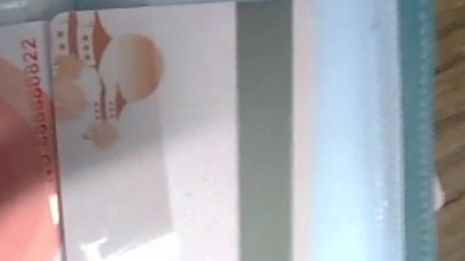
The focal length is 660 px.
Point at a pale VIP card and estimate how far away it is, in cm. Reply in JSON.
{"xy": [186, 103], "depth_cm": 12.6}
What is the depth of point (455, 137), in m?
0.174
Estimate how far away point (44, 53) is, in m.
0.116
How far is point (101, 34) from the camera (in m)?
0.119
